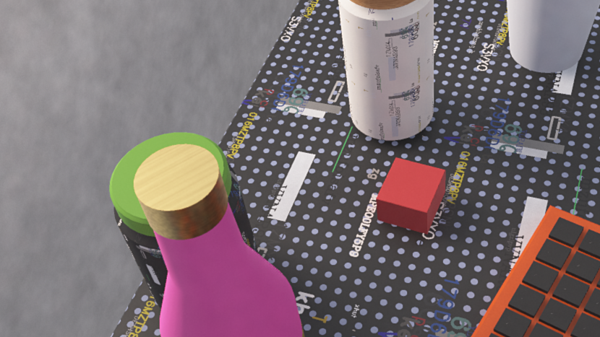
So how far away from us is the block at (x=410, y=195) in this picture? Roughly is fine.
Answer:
Depth: 21 inches.
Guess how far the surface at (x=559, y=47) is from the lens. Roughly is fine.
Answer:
It's 23 inches away.
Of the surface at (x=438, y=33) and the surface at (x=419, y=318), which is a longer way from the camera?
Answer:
That would be the surface at (x=438, y=33).
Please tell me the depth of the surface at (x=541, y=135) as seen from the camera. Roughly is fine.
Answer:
Looks like 23 inches.
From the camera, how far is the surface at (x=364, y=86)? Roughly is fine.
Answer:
22 inches, roughly.
